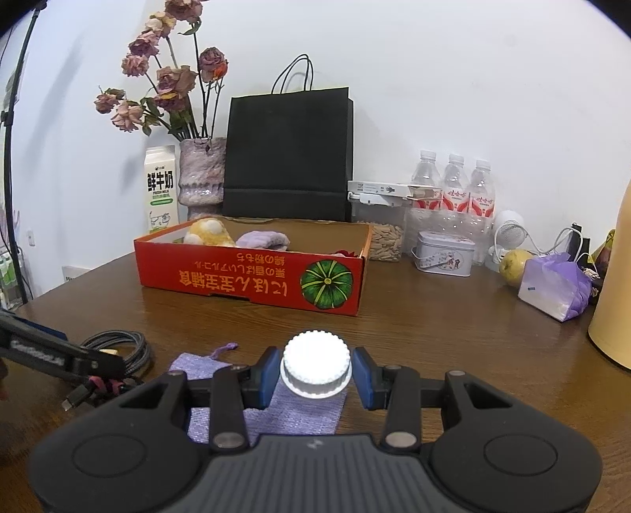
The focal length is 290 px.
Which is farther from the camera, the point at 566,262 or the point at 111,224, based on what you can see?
the point at 111,224

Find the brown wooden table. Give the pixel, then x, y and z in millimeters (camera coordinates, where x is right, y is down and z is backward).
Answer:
(434, 336), at (126, 55, -294)

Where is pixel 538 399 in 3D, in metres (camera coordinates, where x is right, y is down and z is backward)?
(0.194, 0.101, -0.188)

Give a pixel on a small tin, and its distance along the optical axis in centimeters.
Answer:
[444, 253], 47.5 centimeters

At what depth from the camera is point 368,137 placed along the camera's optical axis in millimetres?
560

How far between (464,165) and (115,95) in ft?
2.67

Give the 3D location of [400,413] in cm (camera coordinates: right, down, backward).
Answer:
(2.1, 3.3, -6.7)

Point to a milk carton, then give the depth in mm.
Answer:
(160,190), 535 mm

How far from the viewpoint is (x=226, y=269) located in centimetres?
33.9

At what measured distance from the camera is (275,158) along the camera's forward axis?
0.51 meters

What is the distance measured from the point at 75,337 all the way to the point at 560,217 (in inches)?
36.14

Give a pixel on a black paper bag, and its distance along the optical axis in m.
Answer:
(288, 154), 0.503 m

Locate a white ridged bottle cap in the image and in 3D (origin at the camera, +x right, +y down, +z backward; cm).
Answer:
(316,369), at (-0.1, 4.0, -13.4)

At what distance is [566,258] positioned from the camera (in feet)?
1.15

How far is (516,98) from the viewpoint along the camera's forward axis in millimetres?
438

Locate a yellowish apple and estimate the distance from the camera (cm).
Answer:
(513, 264), 41.7 cm

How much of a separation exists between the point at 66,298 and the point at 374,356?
0.45 metres

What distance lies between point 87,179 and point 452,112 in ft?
3.70

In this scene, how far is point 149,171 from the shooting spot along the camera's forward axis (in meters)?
0.51

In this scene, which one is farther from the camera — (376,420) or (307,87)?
(307,87)

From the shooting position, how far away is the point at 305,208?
0.53 metres

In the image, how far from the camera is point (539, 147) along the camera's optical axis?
464 mm

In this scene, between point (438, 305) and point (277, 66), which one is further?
point (277, 66)
